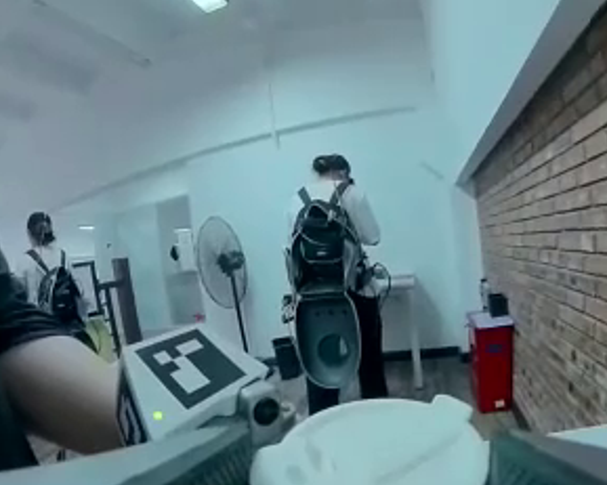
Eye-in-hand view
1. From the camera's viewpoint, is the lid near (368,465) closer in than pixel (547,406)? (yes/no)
Yes.
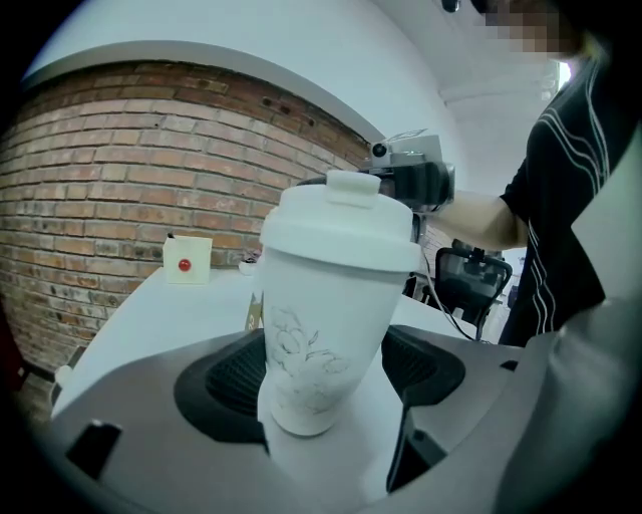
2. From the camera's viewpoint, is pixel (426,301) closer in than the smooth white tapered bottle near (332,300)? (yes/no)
No.
